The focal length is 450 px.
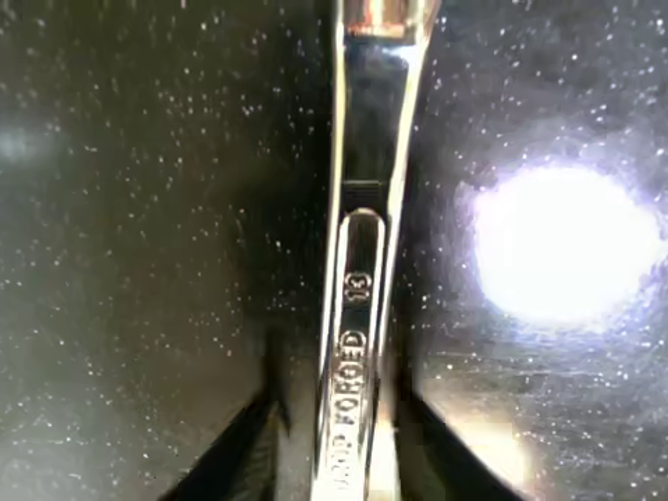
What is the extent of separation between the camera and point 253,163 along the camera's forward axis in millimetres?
77

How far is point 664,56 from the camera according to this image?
7.0 centimetres

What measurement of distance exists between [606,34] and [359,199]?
4.5 cm

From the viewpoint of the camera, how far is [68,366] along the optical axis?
0.094 metres

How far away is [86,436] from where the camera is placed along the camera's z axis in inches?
3.95

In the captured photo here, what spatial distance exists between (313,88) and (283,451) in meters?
0.059

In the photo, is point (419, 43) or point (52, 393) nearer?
point (419, 43)

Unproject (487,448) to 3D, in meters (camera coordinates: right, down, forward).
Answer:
(0.033, 0.043, 0.098)

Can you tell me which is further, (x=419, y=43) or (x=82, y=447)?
(x=82, y=447)

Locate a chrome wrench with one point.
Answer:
[362,279]

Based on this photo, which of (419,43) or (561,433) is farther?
(561,433)

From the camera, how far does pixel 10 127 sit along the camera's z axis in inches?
3.04

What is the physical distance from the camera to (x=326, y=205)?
3.09 inches

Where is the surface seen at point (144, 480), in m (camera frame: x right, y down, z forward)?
(-0.045, 0.054, 0.104)

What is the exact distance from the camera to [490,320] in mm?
87

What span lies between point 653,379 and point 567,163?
4.9 centimetres

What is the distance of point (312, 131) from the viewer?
7.4 cm
